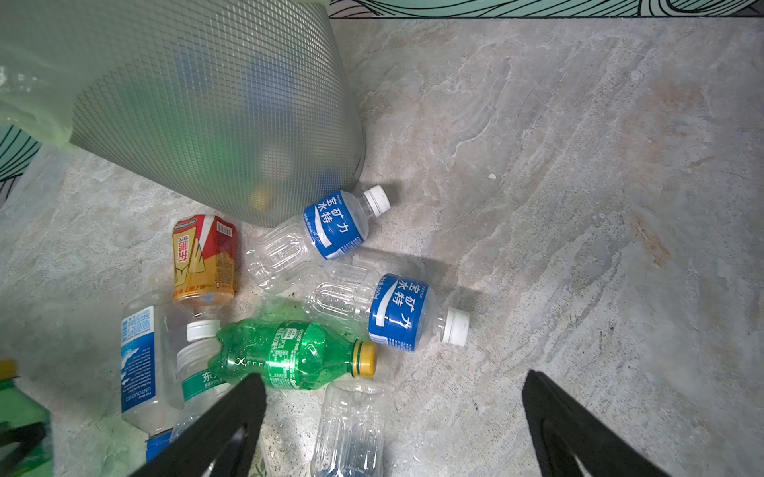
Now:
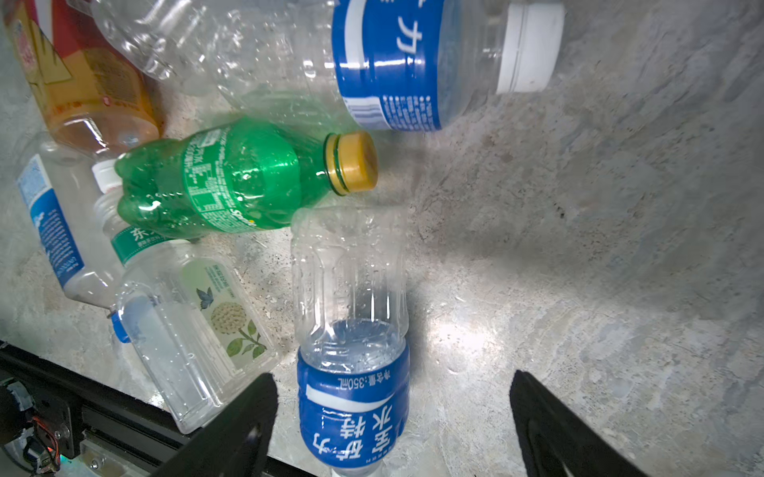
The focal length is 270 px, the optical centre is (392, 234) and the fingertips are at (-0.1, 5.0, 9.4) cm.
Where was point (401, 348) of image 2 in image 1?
out of view
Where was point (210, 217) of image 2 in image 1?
[273, 380]
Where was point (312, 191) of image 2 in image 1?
[338, 372]
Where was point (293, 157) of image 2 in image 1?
[334, 352]
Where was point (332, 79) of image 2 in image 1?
[366, 320]
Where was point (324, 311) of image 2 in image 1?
[338, 461]
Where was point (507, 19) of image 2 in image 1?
[447, 314]
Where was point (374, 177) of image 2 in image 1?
[375, 368]
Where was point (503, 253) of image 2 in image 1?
[444, 428]
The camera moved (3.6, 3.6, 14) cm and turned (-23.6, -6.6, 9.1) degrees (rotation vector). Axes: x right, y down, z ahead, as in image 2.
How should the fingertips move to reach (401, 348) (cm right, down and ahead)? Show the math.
Same point in image 1: out of view, so can't triangulate
Depth ≈ 14.2 cm
Right of the camera ≈ 0.5 cm
Down from the camera ≈ 5.6 cm
Offset = (right, down, depth) − fingertips = (0.5, 5.6, 14.2) − (-0.1, 5.0, 9.4) = (0.6, 0.6, 4.8) cm
Between the fingers? no
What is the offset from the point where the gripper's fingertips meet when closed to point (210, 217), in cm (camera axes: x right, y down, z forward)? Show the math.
Same point in image 1: (273, 380)
Lens distortion: small
Without the rotation = (273, 380) rotated by (23.6, 6.6, -9.1) degrees = (333, 266)
Disparity in x = 333 − 210 = 123 px
Pixels from centre = 333 − 392 = -59 px
Depth = (focal length × move right − pixels from centre × move ahead) / disparity = (270 × 3.6 − (-59) × 14) / 123 = (972 − (-826)) / 123 = 1798 / 123 = 14.6 cm
Right of the camera = (x − centre x) × depth / focal length = (210 − 392) × 14.6 / 270 = -9.8 cm
Down from the camera = (y − centre y) × depth / focal length = (217 − 234) × 14.6 / 270 = -0.9 cm
Offset = (right, down, depth) − fingertips = (-9.8, -0.9, 14.6) − (-0.1, 5.0, 9.4) = (-9.7, -5.9, 5.2) cm
Between the fingers? no
